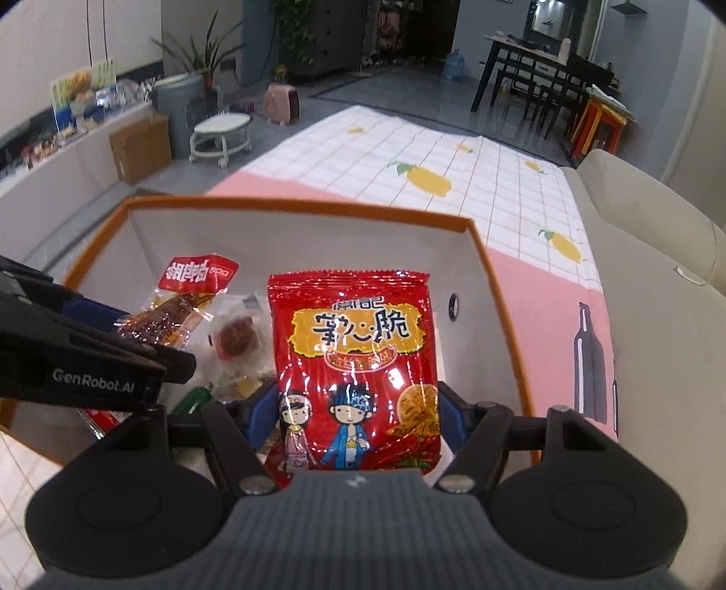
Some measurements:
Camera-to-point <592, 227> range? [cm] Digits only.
53
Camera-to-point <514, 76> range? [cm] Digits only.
249
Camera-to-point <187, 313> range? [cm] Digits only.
19
